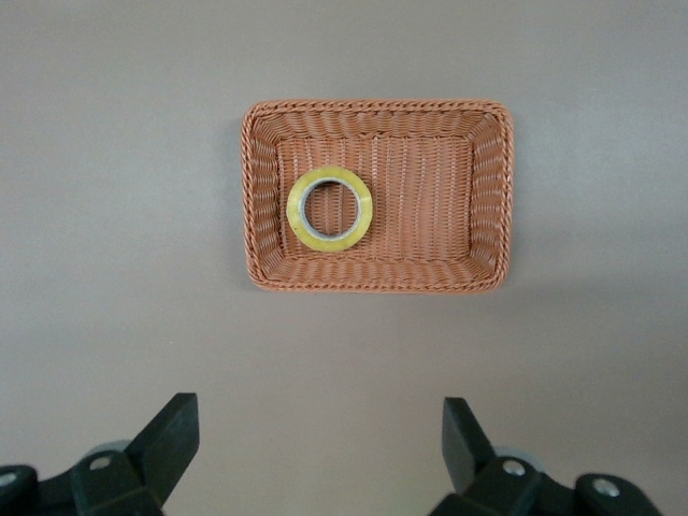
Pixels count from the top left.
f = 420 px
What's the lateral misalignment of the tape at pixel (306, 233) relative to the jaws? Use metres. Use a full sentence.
Seen from the wrist camera, the tape at pixel (306, 233) is offset from the fingertips by 0.05 metres left.

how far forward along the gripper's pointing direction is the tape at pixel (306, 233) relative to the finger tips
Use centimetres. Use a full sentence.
Depth-wise, along the approach, the tape at pixel (306, 233) lies in front of the fingers by 42 centimetres.

